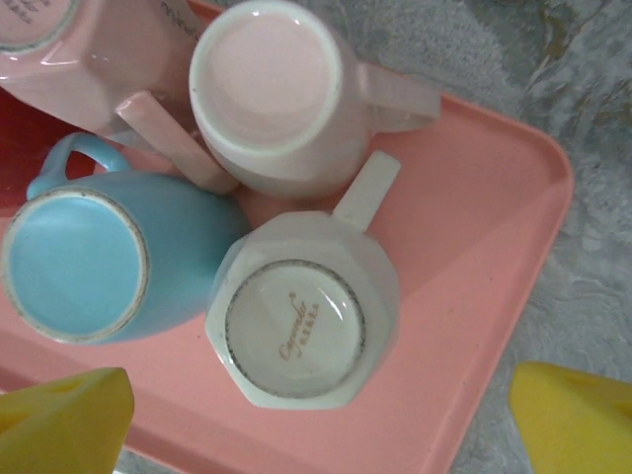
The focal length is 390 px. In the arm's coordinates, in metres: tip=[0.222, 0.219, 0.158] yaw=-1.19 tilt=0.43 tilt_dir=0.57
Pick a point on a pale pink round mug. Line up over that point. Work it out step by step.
Pale pink round mug: pixel (262, 84)
Spot straight below the gripper: (329, 344)
Offset right in the picture: about -0.021 m
Offset up in the picture: about 0.087 m
Picture right, in the arm's axes = (cos(yaw), sin(yaw)) = (cos(-1.19), sin(-1.19)) = (0.372, -0.928)
Picture up, in the arm's axes = (-sin(yaw), cos(yaw)) = (0.928, 0.372)
Move = offset right * picture right + offset up * picture up = -0.021 * (0.372, -0.928) + 0.087 * (0.928, 0.372) = (0.073, 0.052) m
New position = tip + move = (0.222, 0.219) + (0.073, 0.052) = (0.295, 0.271) m
Length of the move = sqrt(0.073^2 + 0.052^2) = 0.090 m
Lined up to begin with (within 0.02 m)? 0.090 >= 0.02, so no
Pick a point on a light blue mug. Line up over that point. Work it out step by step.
Light blue mug: pixel (79, 267)
Spot straight below the gripper: (329, 344)
Offset right in the picture: about -0.091 m
Offset up in the picture: about 0.026 m
Picture right, in the arm's axes = (cos(yaw), sin(yaw)) = (cos(-1.19), sin(-1.19)) = (0.372, -0.928)
Picture up, in the arm's axes = (-sin(yaw), cos(yaw)) = (0.928, 0.372)
Move = offset right * picture right + offset up * picture up = -0.091 * (0.372, -0.928) + 0.026 * (0.928, 0.372) = (-0.010, 0.094) m
New position = tip + move = (0.222, 0.219) + (-0.010, 0.094) = (0.212, 0.313) m
Length of the move = sqrt((-0.010)^2 + 0.094^2) = 0.095 m
Lined up to begin with (within 0.02 m)? 0.095 >= 0.02, so no
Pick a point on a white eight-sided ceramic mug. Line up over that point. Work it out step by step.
White eight-sided ceramic mug: pixel (301, 321)
Spot straight below the gripper: (329, 344)
Offset right in the picture: about -0.009 m
Offset up in the picture: about 0.008 m
Picture right, in the arm's axes = (cos(yaw), sin(yaw)) = (cos(-1.19), sin(-1.19)) = (0.372, -0.928)
Picture up, in the arm's axes = (-sin(yaw), cos(yaw)) = (0.928, 0.372)
Move = offset right * picture right + offset up * picture up = -0.009 * (0.372, -0.928) + 0.008 * (0.928, 0.372) = (0.004, 0.011) m
New position = tip + move = (0.222, 0.219) + (0.004, 0.011) = (0.226, 0.230) m
Length of the move = sqrt(0.004^2 + 0.011^2) = 0.012 m
Lined up to begin with (within 0.02 m)? 0.012 < 0.02, so yes
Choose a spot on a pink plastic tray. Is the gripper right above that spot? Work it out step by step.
Pink plastic tray: pixel (494, 247)
Spot straight below the gripper: (329, 344)
Offset right in the picture: about 0.090 m
Offset up in the picture: about 0.025 m
Picture right, in the arm's axes = (cos(yaw), sin(yaw)) = (cos(-1.19), sin(-1.19)) = (0.372, -0.928)
Picture up, in the arm's axes = (-sin(yaw), cos(yaw)) = (0.928, 0.372)
Move = offset right * picture right + offset up * picture up = 0.090 * (0.372, -0.928) + 0.025 * (0.928, 0.372) = (0.057, -0.074) m
New position = tip + move = (0.222, 0.219) + (0.057, -0.074) = (0.279, 0.145) m
Length of the move = sqrt(0.057^2 + (-0.074)^2) = 0.093 m
Lined up (within 0.02 m)? 0.093 >= 0.02, so no
